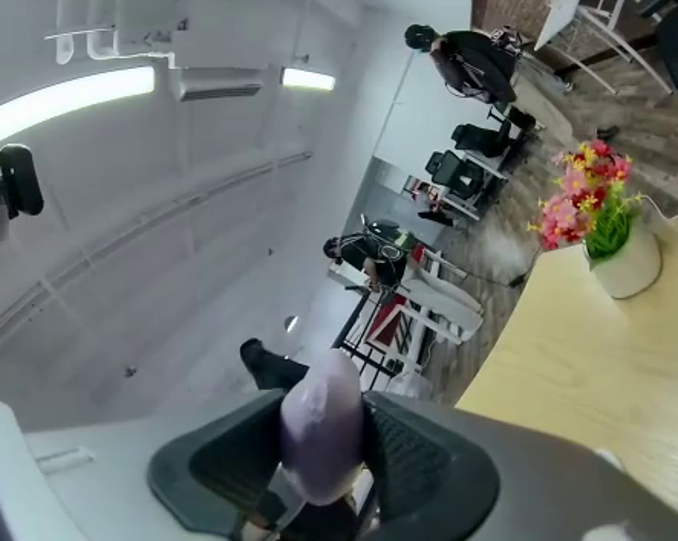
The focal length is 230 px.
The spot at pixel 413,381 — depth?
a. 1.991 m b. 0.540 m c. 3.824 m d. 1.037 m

a

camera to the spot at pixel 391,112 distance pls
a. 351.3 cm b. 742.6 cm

a

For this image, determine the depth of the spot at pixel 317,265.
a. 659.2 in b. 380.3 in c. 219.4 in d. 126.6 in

c

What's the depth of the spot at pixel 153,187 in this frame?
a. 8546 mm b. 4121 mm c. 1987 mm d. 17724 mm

c

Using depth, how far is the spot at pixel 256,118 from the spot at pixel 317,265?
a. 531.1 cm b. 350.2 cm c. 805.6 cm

b

